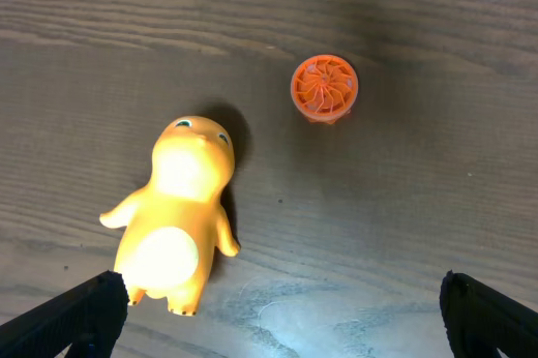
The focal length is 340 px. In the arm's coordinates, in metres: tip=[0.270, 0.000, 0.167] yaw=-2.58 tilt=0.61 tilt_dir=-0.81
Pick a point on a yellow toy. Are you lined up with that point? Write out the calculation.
Yellow toy: pixel (172, 214)
Spot straight below the gripper: (307, 245)
Error right in the image ≈ -0.089 m
Error up in the image ≈ 0.023 m
Image right, in the arm's axes = (cos(yaw), sin(yaw)) = (cos(-2.58), sin(-2.58)) = (-0.846, -0.533)
Image up, in the arm's axes = (-sin(yaw), cos(yaw)) = (0.533, -0.846)
Move = error right × image right + error up × image up = -0.089 × (-0.846, -0.533) + 0.023 × (0.533, -0.846) = (0.088, 0.028) m
Goal = tip + move = (0.270, 0.000) + (0.088, 0.028) = (0.358, 0.028) m
Distance to move = √(0.088² + 0.028²) = 0.092 m
Lined up (within 0.02 m)? 0.092 ≥ 0.02, so no
